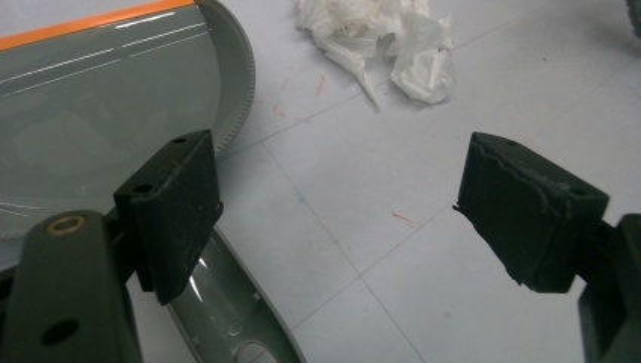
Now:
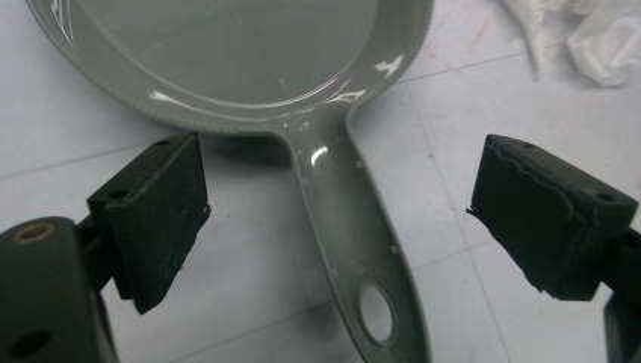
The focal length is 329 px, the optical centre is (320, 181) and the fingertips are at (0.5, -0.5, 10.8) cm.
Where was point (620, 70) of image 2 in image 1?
[437, 88]
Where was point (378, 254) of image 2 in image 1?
[251, 308]
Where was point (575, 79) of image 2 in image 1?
[409, 103]
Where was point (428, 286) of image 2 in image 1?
[331, 326]
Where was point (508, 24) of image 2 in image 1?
[341, 75]
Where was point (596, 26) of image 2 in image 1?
[405, 61]
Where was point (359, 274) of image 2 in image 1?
[234, 335]
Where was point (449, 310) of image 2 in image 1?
[359, 345]
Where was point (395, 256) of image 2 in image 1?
[262, 303]
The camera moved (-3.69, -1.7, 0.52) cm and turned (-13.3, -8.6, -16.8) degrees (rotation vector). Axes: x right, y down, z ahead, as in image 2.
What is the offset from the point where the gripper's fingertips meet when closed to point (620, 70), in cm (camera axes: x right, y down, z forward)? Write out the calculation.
Match in image 1: (437, 88)
Lens distortion: small
Without the rotation = (437, 88) rotated by (13.3, 8.6, 16.8) degrees = (549, 42)
Parallax in x = 549 − 620 = -71 px
Pixels from centre = 549 − 320 = 229 px
Depth = (focal length × move right − pixels from centre × move ahead) ÷ parallax = (329 × (-3.69) − 229 × 0.52) ÷ (-71) = (-1214.01 − 119.08) ÷ (-71) = -1333.09 ÷ (-71) = 18.8 cm
Right of the camera ≈ 17.3 cm
Down from the camera ≈ -6.4 cm
Offset = (right, down, depth) − fingertips = (17.3, -6.4, 18.8) − (0.5, -0.5, 10.8) = (16.8, -5.9, 8.0) cm
If I closed now, would that point be between the fingertips? no
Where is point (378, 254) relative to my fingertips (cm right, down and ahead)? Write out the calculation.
Match in image 1: (251, 308)
Lens distortion: small
Without the rotation = (251, 308) rotated by (13.3, 8.6, 16.8) degrees = (283, 209)
Parallax in x = 283 − 378 = -95 px
Pixels from centre = 283 − 320 = -37 px
Depth = (focal length × move right − pixels from centre × move ahead) ÷ parallax = (329 × (-3.69) − (-37) × 0.52) ÷ (-95) = (-1214.01 − (-19.24)) ÷ (-95) = -1194.77 ÷ (-95) = 12.6 cm
Right of the camera = (x − centre x) × depth ÷ focal length = (378 − 320) × 12.6 ÷ 329 = 2.2 cm
Down from the camera = (y − centre y) × depth ÷ focal length = (254 − 181) × 12.6 ÷ 329 = 2.8 cm
Offset = (right, down, depth) − fingertips = (2.2, 2.8, 12.6) − (0.5, -0.5, 10.8) = (1.7, 3.3, 1.8) cm
If I closed now, would that point be between the fingertips? no
